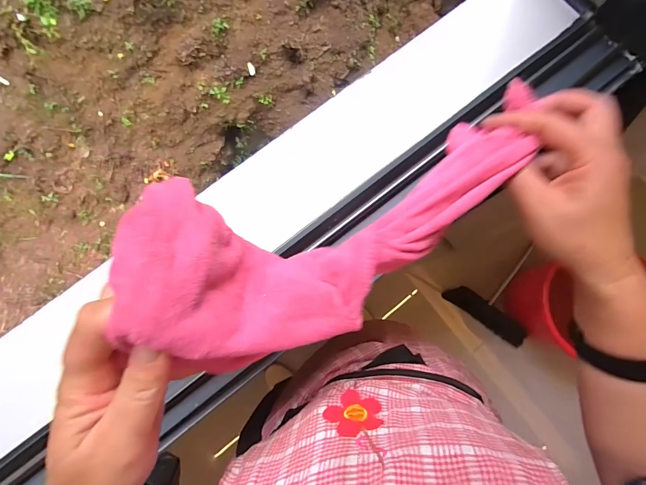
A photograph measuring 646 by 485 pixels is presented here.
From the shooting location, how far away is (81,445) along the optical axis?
0.176 metres

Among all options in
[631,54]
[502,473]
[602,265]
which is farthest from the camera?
[631,54]

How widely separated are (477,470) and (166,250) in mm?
219

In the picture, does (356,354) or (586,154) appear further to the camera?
(356,354)

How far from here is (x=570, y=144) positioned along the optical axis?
0.255 meters

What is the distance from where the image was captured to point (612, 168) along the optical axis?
9.76 inches

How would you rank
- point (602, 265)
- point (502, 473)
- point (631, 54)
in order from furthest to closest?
point (631, 54) > point (602, 265) > point (502, 473)

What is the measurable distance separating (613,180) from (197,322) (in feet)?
0.950

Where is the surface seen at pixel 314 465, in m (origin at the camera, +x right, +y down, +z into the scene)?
(-0.006, 0.146, 0.231)

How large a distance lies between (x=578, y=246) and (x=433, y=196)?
10.6cm

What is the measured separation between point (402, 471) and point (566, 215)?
0.683 feet

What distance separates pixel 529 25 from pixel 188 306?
0.553 meters

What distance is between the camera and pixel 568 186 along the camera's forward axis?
0.258 m

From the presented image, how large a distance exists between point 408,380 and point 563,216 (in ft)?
0.686

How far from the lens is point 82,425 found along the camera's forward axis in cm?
18.0

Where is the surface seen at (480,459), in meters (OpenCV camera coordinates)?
(0.097, 0.133, 0.216)

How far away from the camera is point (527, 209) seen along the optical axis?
0.273 metres

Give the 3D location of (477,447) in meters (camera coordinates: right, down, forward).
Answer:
(0.099, 0.131, 0.225)

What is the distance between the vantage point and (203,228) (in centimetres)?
20.1

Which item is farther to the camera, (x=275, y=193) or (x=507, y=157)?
(x=275, y=193)

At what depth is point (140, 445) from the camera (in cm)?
18.3

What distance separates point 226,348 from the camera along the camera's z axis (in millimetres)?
193
